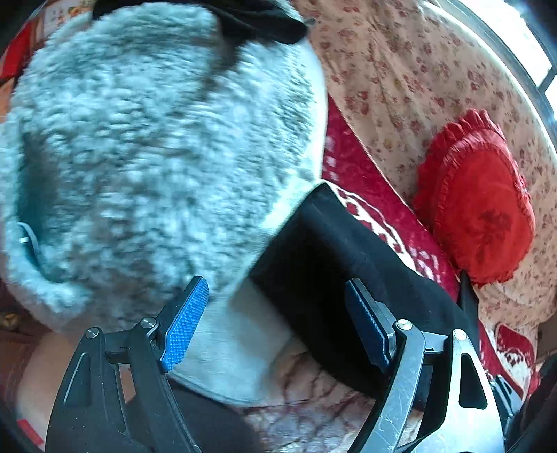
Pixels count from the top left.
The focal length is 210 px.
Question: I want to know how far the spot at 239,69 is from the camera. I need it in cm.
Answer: ~10.7 centimeters

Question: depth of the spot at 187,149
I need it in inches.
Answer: ~3.5 inches

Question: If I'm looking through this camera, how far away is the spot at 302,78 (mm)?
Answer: ~203 millimeters

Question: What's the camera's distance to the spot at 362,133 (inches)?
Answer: ~16.3 inches

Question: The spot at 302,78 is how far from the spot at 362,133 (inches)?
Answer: ~10.6 inches

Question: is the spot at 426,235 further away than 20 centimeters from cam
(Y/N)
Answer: Y

